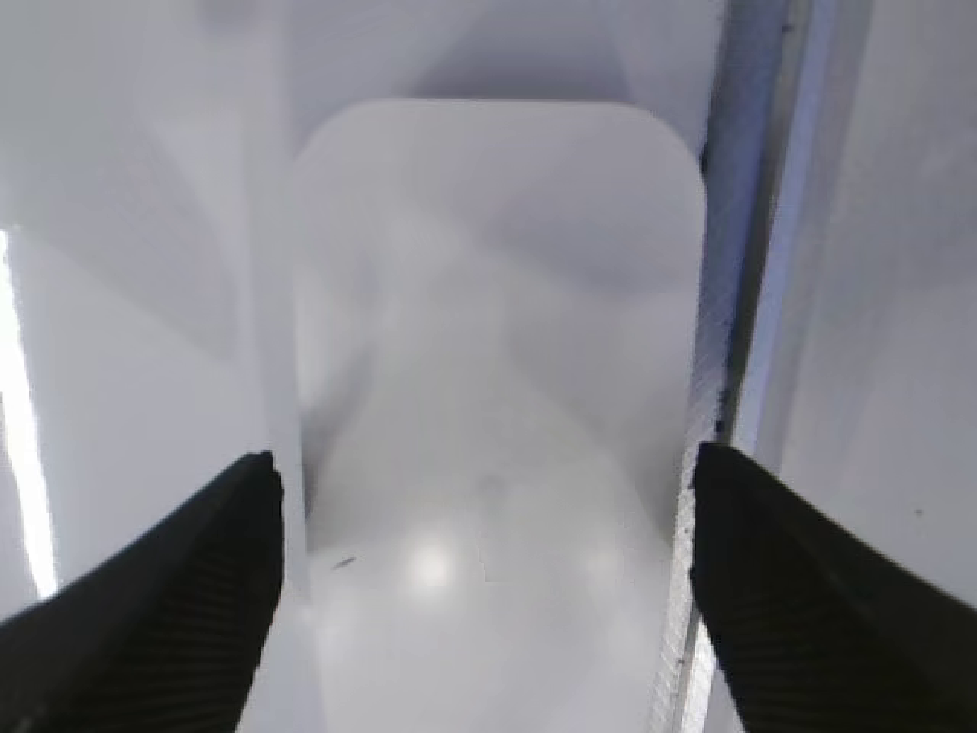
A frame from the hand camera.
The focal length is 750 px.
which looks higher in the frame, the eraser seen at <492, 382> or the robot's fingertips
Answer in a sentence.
The eraser seen at <492, 382> is higher in the frame.
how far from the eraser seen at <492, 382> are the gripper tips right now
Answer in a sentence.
It measures 2cm.
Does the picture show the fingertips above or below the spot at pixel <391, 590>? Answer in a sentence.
The fingertips appear above the spot at pixel <391, 590> in the picture.
